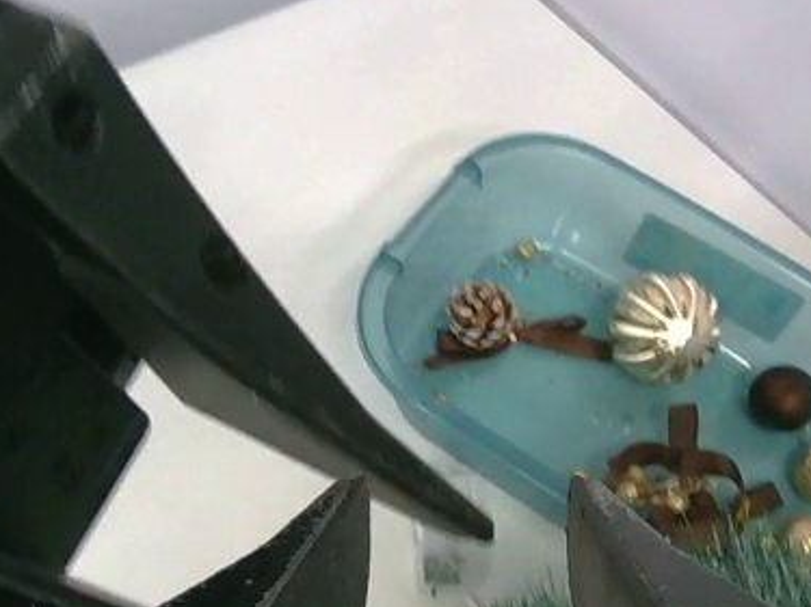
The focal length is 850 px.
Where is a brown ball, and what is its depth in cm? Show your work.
Location: (781, 398)
Opposite edges: (783, 366), (783, 428)
Span in the image = 428 − 366 = 62 px
True span ≈ 4.3 cm
Distance from the camera = focal length × true span / span in the image = 850 × 4.3 / 62 = 59.0 cm
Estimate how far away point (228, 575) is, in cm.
9.7
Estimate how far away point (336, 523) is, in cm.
11.7
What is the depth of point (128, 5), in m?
0.656
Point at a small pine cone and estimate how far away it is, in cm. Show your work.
Location: (479, 305)
Opposite edges: (448, 315), (515, 315)
Span in the image = 515 − 448 = 67 px
True span ≈ 4.5 cm
Distance from the camera = focal length × true span / span in the image = 850 × 4.5 / 67 = 57.1 cm
